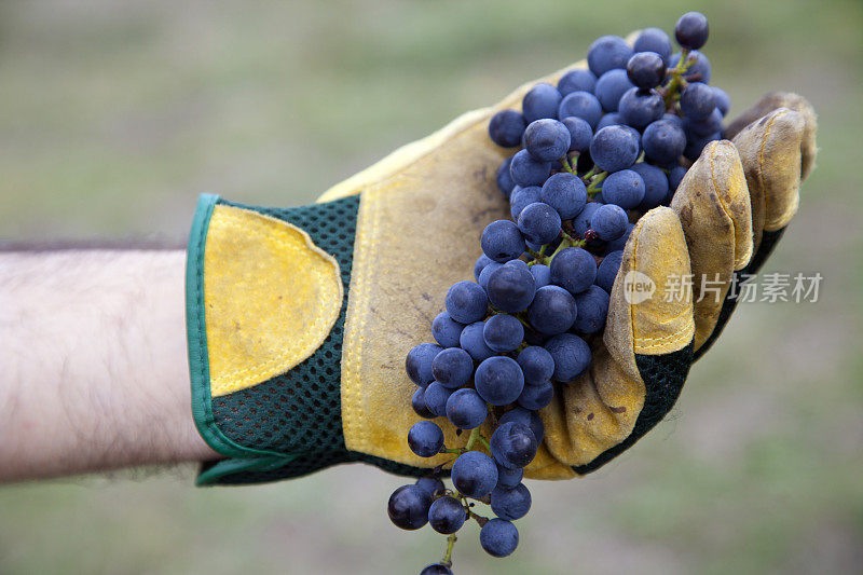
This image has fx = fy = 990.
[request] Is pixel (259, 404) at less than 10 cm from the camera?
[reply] No.
